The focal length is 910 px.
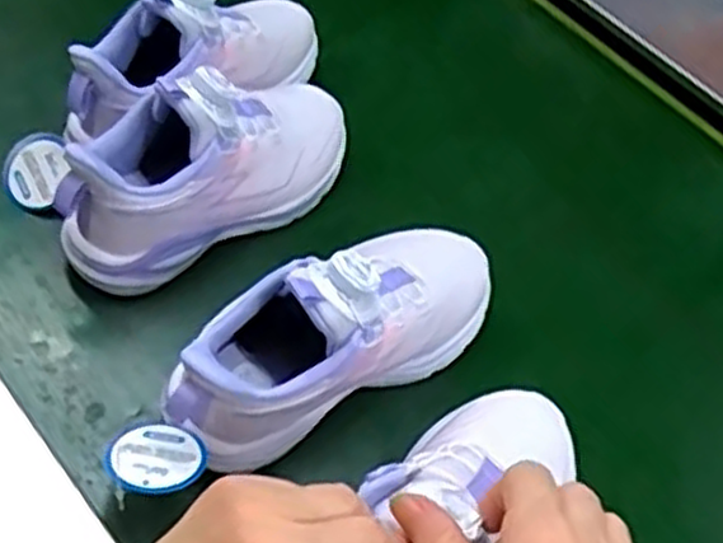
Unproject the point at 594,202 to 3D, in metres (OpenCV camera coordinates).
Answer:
(0.167, -0.050, 0.672)

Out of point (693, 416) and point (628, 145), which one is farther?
point (628, 145)

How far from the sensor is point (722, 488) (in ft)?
1.856

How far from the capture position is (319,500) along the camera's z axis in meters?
0.350

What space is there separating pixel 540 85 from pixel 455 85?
73 mm

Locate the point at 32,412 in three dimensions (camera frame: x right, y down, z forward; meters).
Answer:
(-0.180, 0.077, 0.488)

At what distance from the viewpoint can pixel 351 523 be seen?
34.8 centimetres

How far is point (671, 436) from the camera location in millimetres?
580

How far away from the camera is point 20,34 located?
2.129ft

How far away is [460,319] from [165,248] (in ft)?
0.589

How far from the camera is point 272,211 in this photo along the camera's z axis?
58.3 cm

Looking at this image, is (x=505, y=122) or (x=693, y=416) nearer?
(x=693, y=416)

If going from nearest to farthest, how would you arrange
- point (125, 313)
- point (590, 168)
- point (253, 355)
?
point (253, 355) < point (125, 313) < point (590, 168)

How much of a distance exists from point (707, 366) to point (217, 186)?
13.42 inches

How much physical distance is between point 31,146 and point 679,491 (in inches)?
17.66

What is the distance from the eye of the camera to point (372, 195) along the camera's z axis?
0.621m

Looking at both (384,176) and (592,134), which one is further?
(592,134)

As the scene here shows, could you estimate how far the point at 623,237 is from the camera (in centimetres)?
66.1

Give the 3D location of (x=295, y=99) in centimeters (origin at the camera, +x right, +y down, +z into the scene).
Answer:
(-4.4, -11.2, 59.4)

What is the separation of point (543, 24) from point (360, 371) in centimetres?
41.8

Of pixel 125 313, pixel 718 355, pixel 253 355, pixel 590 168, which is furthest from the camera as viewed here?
pixel 590 168

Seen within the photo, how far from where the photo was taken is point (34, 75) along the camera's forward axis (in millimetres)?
646

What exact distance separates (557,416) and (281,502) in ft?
0.723
